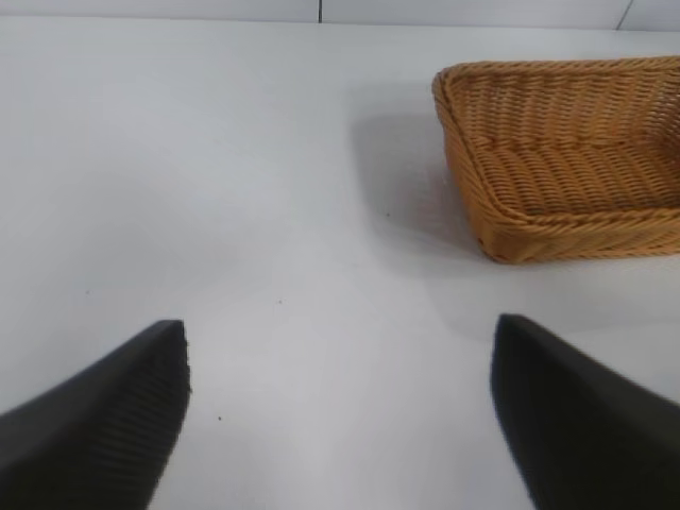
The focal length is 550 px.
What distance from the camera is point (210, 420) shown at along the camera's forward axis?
1.187 feet

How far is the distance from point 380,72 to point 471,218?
23.6 centimetres

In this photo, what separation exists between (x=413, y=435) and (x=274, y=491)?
96 millimetres

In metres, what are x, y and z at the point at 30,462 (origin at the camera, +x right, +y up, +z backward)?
(-0.036, -0.026, -0.065)

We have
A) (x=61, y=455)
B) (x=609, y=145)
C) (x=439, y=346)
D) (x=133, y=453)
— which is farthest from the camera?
(x=609, y=145)

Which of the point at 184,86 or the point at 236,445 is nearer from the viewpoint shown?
the point at 236,445

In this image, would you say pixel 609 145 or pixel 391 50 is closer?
pixel 609 145

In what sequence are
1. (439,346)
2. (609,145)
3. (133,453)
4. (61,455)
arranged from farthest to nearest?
(609,145)
(439,346)
(133,453)
(61,455)

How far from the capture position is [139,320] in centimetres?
40.0

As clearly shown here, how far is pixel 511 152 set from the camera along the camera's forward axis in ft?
1.725

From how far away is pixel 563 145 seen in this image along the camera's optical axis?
540mm

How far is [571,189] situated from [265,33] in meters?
0.376

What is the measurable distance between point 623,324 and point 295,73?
0.397 meters

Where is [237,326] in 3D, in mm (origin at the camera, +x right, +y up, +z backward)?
(-78, -63, -402)

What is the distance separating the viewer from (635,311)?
0.434m

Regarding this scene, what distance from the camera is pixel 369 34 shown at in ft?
2.119

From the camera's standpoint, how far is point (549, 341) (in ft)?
0.342

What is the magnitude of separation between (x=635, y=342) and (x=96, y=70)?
1.832ft

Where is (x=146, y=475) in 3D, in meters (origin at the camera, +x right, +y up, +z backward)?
(-0.036, -0.043, -0.101)

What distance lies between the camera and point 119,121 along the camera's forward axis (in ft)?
1.723

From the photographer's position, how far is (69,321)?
0.397 m

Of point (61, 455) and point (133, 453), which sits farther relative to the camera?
point (133, 453)

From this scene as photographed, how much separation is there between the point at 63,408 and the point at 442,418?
1.068 feet
